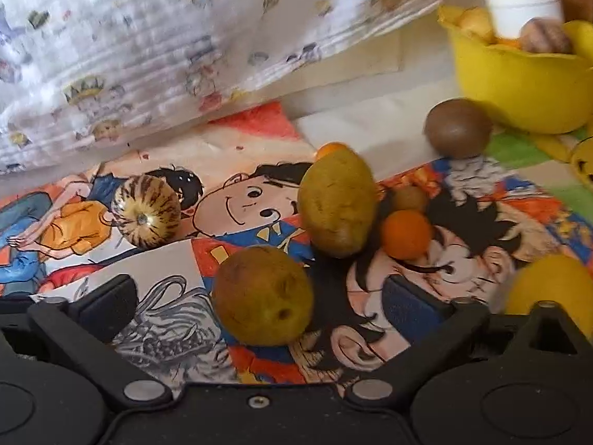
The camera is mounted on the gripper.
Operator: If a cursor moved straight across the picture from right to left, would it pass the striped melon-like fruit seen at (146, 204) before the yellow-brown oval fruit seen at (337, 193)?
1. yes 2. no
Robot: 2
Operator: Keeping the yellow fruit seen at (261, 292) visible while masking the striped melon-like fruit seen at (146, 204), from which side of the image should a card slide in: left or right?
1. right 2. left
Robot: 2
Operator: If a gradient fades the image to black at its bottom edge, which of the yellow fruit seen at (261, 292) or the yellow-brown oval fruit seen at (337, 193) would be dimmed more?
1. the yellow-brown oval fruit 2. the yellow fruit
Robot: 2
